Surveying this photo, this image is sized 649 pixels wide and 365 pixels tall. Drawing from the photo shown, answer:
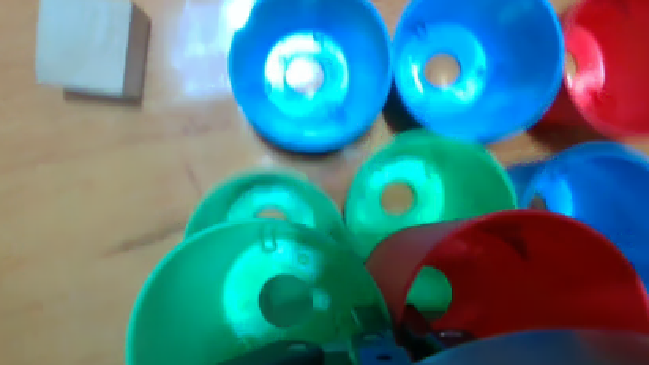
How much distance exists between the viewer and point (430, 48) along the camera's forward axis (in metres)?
0.421

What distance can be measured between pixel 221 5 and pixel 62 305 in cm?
20.3

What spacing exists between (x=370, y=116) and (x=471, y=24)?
0.112 m

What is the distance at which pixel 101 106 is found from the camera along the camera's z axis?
1.357 feet

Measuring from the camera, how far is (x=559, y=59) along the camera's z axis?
32.9 cm

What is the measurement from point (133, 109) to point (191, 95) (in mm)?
36

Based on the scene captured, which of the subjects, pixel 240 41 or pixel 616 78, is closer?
pixel 240 41

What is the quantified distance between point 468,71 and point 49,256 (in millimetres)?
271

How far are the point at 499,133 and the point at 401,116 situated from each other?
97 mm

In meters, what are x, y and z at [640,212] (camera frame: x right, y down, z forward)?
(0.155, 0.014, 0.370)

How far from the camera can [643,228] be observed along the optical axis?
36.8cm

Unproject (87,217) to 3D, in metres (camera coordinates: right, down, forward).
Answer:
(-0.141, 0.021, 0.418)

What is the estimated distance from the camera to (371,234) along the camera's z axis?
1.369ft

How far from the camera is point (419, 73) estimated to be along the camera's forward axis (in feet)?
1.386

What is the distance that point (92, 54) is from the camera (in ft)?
1.186

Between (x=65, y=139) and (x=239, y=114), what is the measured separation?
4.12 inches

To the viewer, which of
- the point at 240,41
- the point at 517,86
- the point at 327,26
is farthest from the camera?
the point at 327,26

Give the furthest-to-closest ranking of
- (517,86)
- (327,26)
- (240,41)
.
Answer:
(327,26) → (517,86) → (240,41)

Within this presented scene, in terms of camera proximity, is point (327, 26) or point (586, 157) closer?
point (586, 157)

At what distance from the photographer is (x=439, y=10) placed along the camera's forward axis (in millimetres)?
392

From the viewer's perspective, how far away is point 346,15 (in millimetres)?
369

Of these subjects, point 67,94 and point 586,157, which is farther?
point 67,94

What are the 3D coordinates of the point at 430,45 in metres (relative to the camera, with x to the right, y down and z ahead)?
(0.061, -0.080, 0.420)
